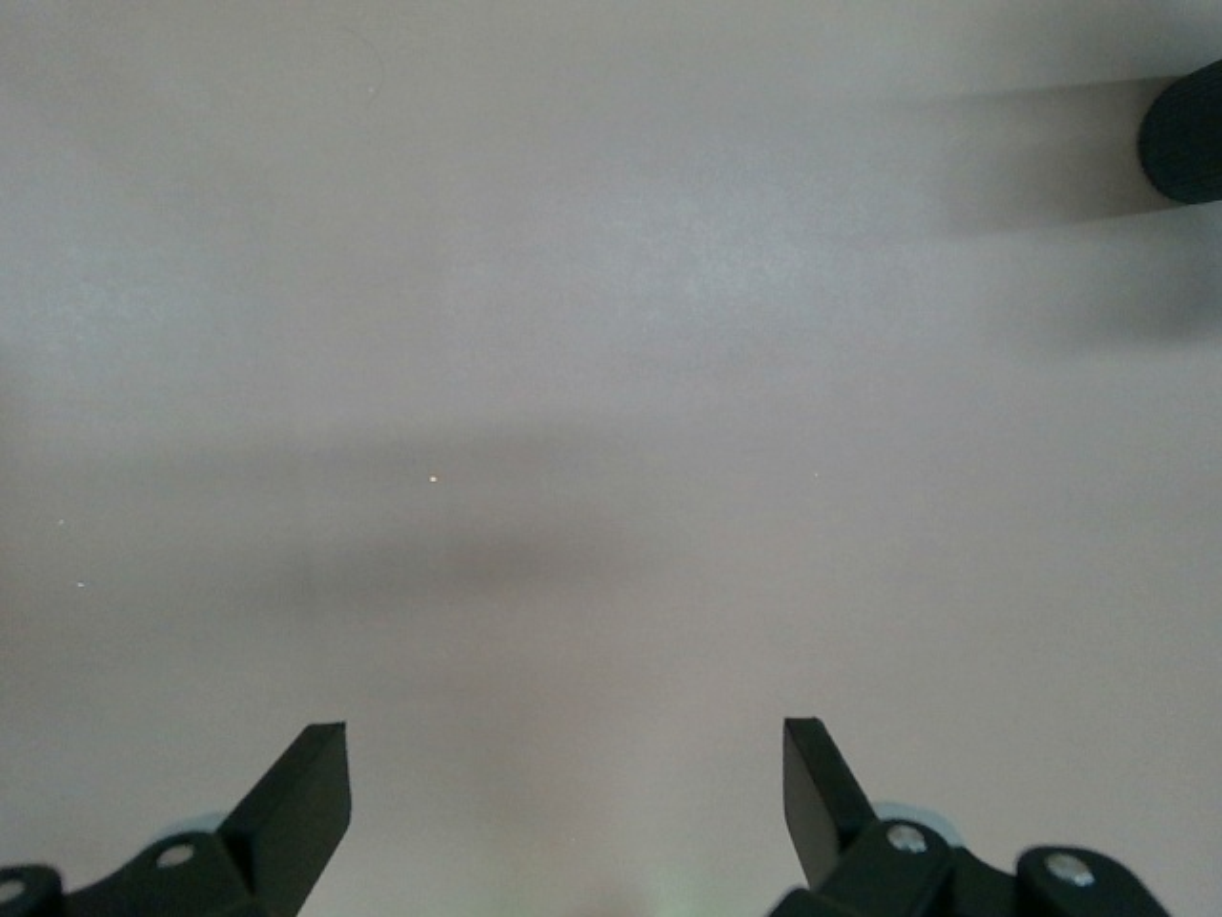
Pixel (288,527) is 0.000 meters above the table.
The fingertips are 0.444 meters off the table.
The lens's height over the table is 0.596 meters.
